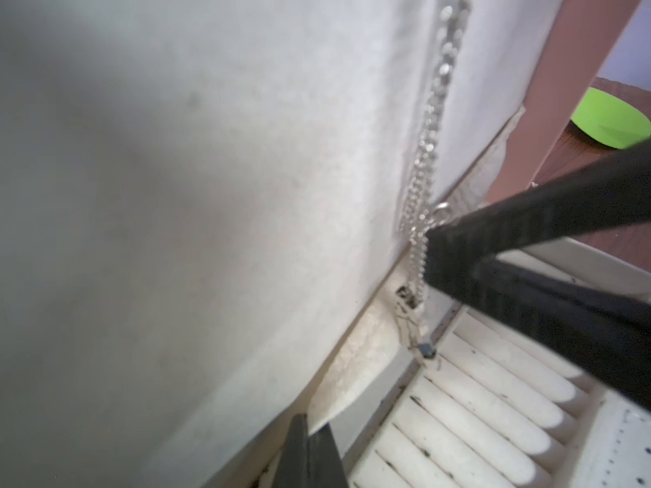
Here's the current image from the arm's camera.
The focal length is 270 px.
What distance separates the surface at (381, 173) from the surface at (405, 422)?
They're about 151 millimetres apart.
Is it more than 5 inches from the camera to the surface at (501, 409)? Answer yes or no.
yes
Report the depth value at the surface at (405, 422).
It's 158 millimetres away.
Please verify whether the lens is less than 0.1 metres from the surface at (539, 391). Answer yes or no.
no
